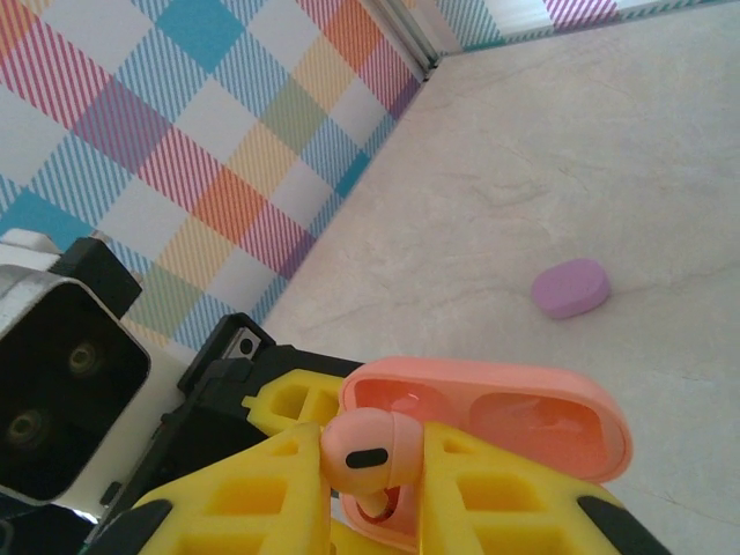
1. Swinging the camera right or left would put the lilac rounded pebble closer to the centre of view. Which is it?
right
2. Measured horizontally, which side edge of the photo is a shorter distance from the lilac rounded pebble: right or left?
right
